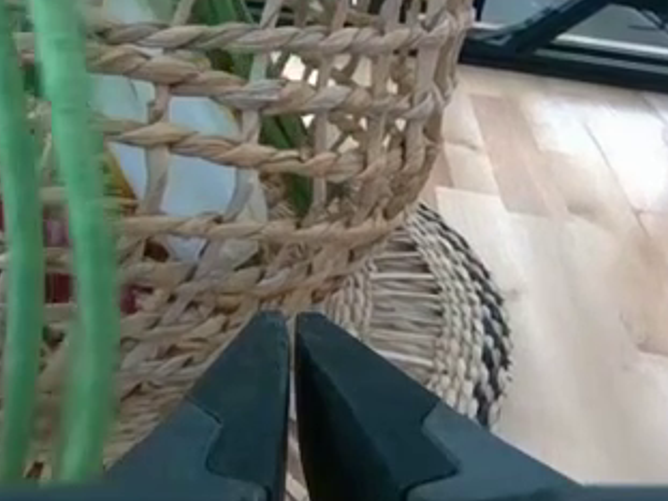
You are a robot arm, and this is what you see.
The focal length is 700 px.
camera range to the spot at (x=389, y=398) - 3.0 inches
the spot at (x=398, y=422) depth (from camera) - 2.8 inches
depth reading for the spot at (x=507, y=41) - 30.6 inches
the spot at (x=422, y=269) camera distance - 13.0 inches
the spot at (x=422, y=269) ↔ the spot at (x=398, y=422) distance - 10.3 inches
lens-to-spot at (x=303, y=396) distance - 3.6 inches
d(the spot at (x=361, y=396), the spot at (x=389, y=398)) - 0.1 inches
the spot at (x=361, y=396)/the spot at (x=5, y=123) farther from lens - the spot at (x=5, y=123)
